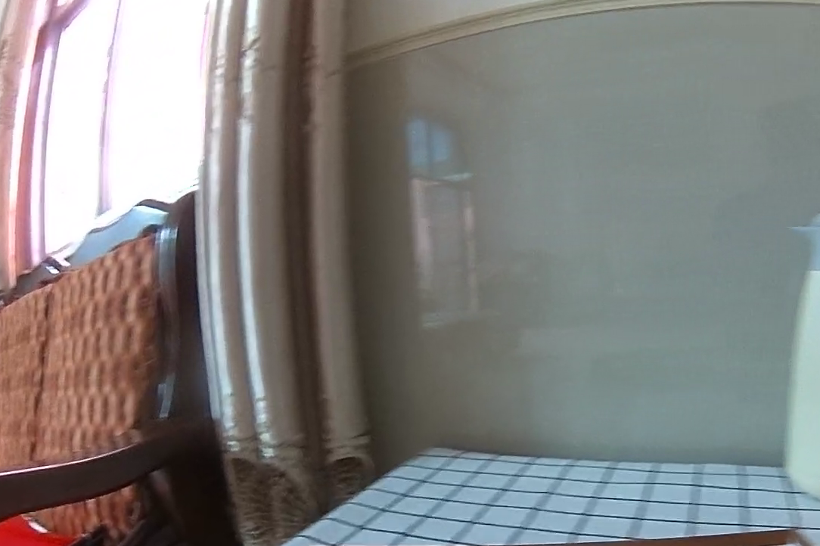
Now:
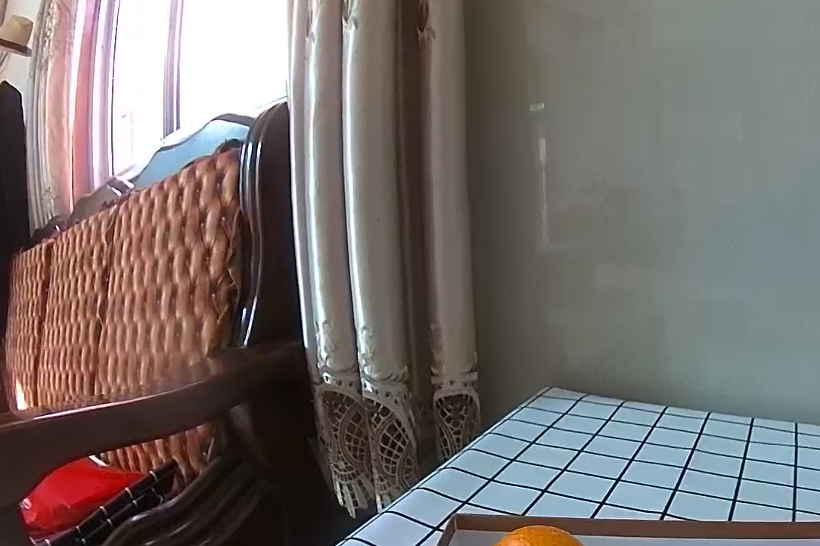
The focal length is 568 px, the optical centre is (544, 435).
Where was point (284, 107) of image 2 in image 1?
[194, 196]
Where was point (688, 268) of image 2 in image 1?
[549, 328]
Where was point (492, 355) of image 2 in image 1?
[382, 420]
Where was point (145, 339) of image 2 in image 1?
[78, 413]
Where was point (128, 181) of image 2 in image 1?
[63, 260]
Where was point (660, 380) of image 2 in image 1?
[531, 434]
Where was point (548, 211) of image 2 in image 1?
[424, 284]
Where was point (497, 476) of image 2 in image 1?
[366, 523]
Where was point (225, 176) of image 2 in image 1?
[144, 260]
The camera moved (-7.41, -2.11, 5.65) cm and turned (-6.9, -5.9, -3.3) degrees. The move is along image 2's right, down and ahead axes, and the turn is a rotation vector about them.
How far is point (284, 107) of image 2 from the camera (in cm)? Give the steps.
In image 1: (194, 196)
Lens distortion: too large to triangulate
Depth by eye ≈ 58.9 cm
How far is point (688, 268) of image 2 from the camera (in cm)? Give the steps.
In image 1: (549, 328)
Lens distortion: too large to triangulate
Depth by eye ≈ 58.3 cm
